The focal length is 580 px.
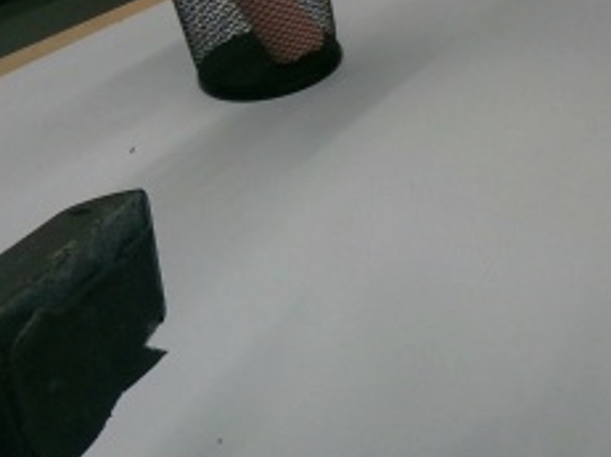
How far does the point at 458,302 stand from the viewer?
17.6cm

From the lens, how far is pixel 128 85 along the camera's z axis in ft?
1.18

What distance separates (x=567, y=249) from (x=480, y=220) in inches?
1.31

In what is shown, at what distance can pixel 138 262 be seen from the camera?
0.298ft

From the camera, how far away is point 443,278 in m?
0.19

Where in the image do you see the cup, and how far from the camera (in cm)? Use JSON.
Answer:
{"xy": [255, 25], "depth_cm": 29.3}

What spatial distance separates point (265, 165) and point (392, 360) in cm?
12.4

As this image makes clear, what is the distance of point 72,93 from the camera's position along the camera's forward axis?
1.195 ft

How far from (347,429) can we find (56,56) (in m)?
0.37

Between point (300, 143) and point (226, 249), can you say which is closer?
point (226, 249)

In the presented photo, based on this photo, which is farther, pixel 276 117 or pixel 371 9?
pixel 371 9

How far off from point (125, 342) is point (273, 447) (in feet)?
0.26

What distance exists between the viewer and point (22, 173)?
29.9 cm

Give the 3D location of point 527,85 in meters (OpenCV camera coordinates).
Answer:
(0.109, -0.070, 0.271)

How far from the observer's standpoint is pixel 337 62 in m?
0.32

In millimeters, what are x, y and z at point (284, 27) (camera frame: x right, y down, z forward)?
(-10, -101, 295)

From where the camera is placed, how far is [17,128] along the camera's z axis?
0.34 meters
